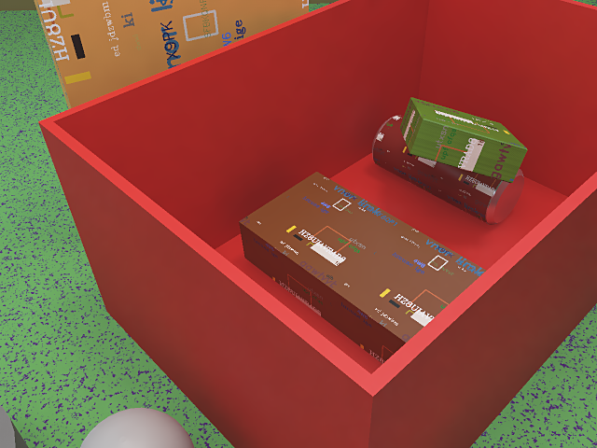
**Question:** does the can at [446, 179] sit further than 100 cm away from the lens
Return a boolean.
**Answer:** False

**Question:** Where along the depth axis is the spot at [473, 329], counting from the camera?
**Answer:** 25.4 cm

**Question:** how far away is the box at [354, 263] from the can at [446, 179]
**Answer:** 14.1 cm

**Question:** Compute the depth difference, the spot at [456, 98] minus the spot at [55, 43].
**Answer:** 19.0 cm

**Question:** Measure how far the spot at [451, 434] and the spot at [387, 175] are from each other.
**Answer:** 30.9 cm

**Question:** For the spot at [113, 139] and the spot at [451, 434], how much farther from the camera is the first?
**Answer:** 6.9 cm

